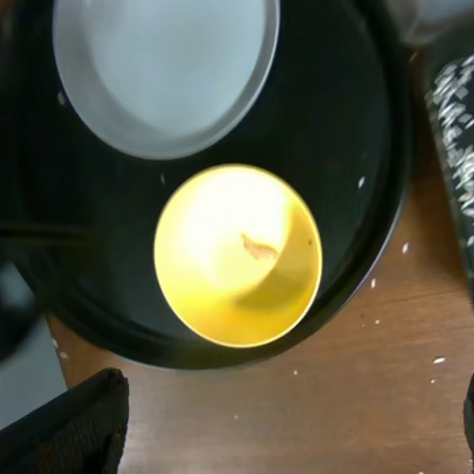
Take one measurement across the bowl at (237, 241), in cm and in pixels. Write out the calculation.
Physical size ≈ 12.3 cm
Opposite edges: (238, 165), (238, 346)
Apparent size = 346 - 165 = 181 px
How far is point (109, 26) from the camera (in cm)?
34.3
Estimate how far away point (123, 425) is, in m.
0.094
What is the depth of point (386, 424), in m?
0.318
